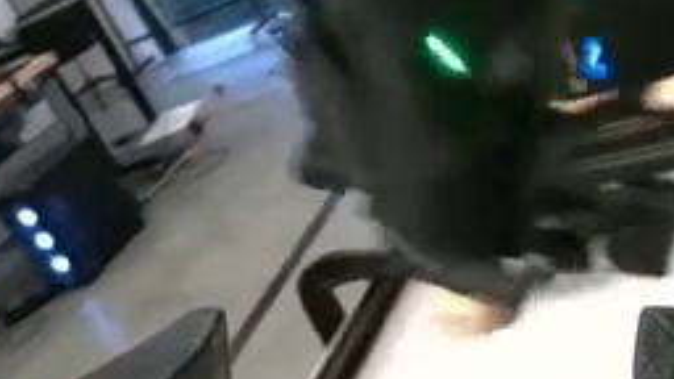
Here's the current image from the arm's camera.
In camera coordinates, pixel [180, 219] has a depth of 138.7 inches.
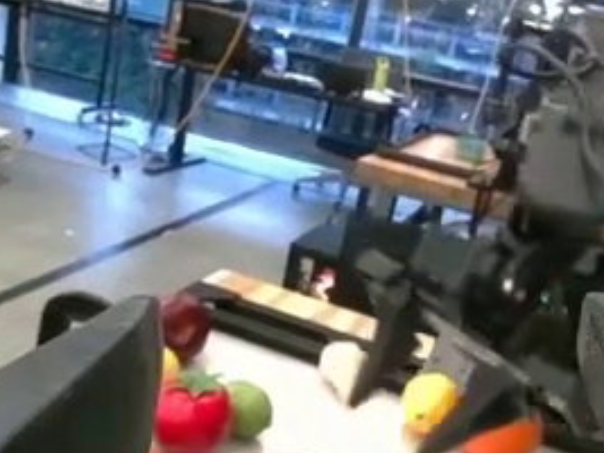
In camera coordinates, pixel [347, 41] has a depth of 179.0 inches.
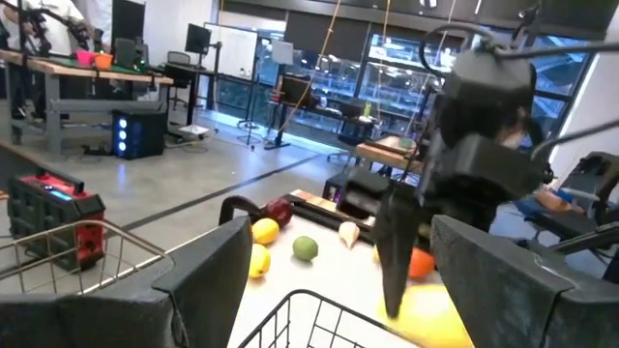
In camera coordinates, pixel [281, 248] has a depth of 26.0 inches.
